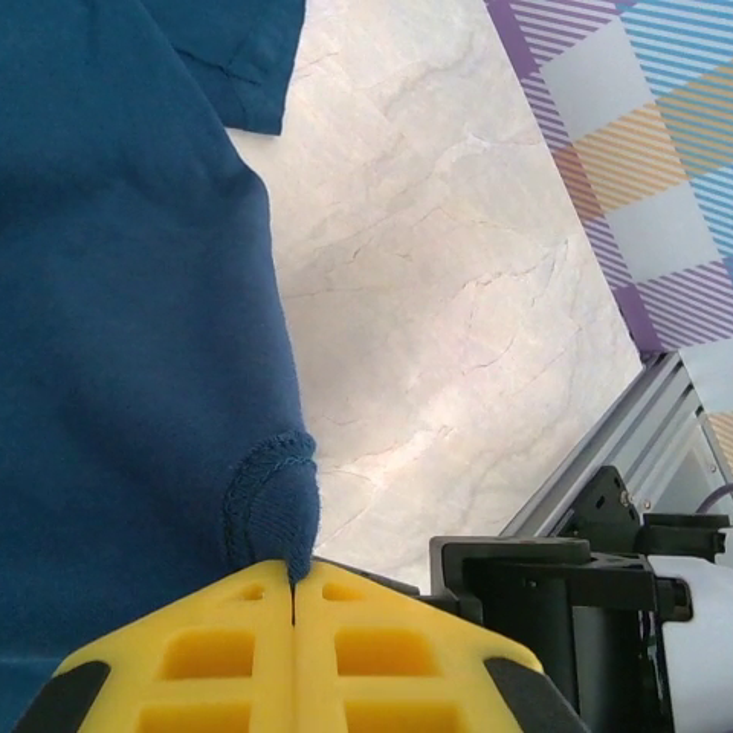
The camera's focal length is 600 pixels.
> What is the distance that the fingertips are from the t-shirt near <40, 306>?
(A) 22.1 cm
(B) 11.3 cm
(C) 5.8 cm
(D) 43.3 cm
(A) 22.1 cm
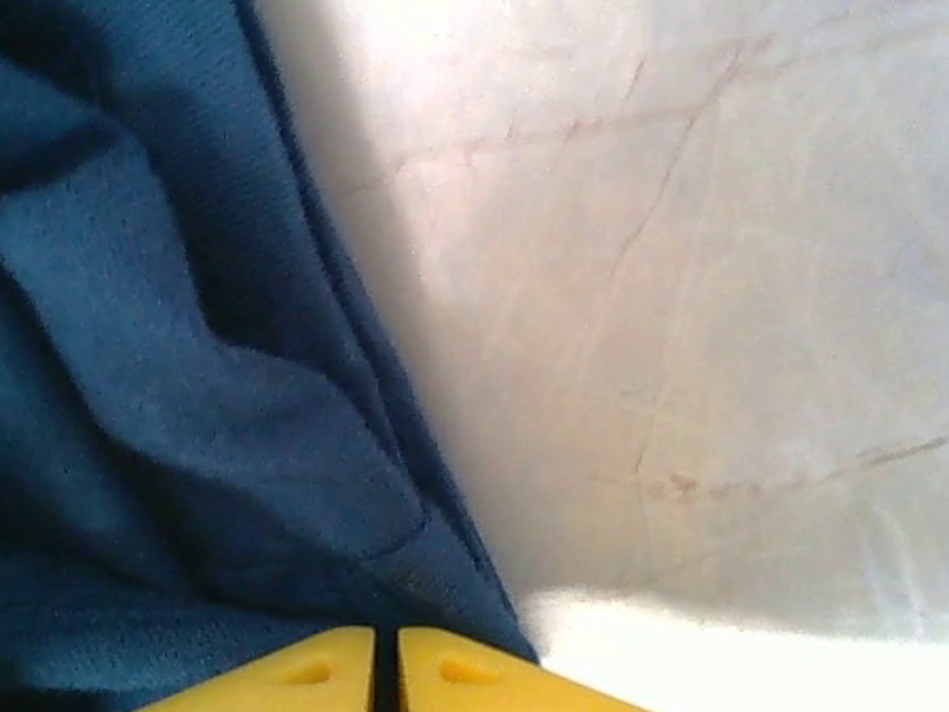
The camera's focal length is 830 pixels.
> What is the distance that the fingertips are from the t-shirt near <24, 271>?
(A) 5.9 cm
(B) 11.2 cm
(A) 5.9 cm
